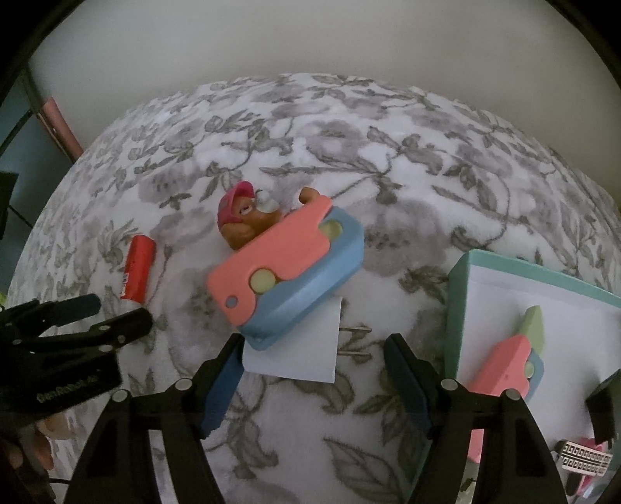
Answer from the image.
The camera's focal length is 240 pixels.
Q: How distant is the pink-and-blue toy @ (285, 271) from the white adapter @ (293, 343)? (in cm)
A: Around 3.0 centimeters, point to point.
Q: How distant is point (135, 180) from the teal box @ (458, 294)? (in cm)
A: Around 33.6 centimeters, point to point.
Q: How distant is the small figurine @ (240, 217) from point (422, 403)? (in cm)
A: Around 12.4 centimeters, point to point.
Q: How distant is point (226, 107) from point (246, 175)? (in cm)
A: Around 18.4 centimeters, point to point.
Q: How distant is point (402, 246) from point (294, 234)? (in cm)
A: Around 7.6 centimeters, point to point.
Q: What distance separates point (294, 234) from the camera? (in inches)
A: Depth: 4.0 inches.
